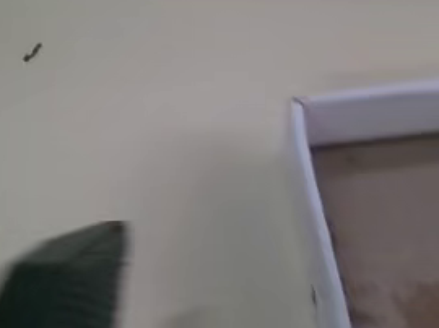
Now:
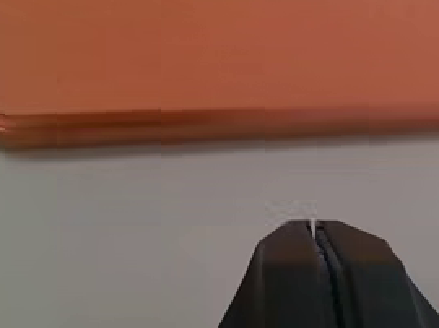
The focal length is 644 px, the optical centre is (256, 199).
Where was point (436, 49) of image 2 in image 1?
out of view
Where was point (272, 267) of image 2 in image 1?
on the gripper
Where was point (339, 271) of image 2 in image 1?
on the gripper
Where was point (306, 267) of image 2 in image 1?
on the gripper
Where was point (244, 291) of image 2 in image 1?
on the gripper
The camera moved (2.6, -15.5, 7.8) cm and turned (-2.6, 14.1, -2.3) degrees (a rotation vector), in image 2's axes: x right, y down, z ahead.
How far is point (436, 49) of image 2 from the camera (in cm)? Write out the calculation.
Match in image 1: out of view, so can't triangulate
Estimated depth ≈ 16.5 cm
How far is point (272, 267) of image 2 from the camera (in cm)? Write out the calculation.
Match in image 1: it moves with the camera, so can't triangulate
Estimated depth ≈ 7.7 cm
